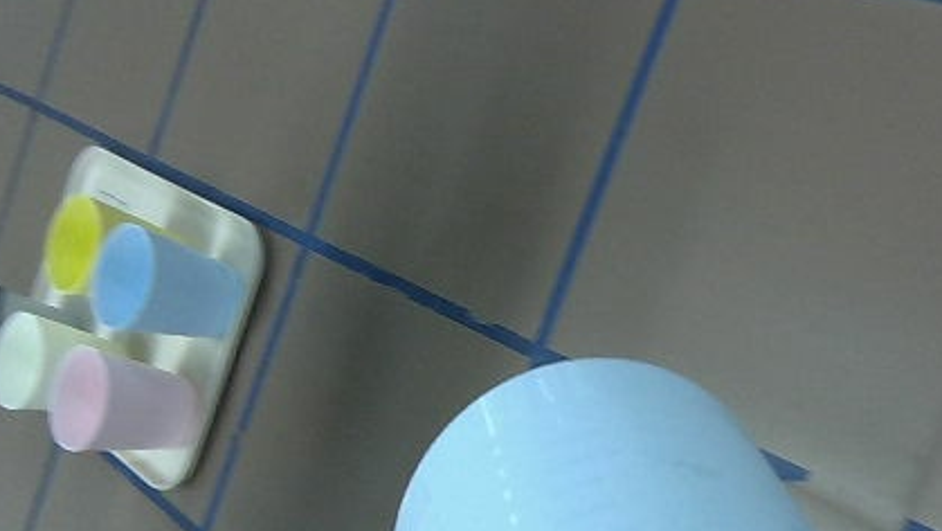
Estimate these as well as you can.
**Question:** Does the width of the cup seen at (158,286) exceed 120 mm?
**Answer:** No

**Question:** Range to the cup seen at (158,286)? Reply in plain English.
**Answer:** The z-distance from the camera to the cup seen at (158,286) is 728 mm.

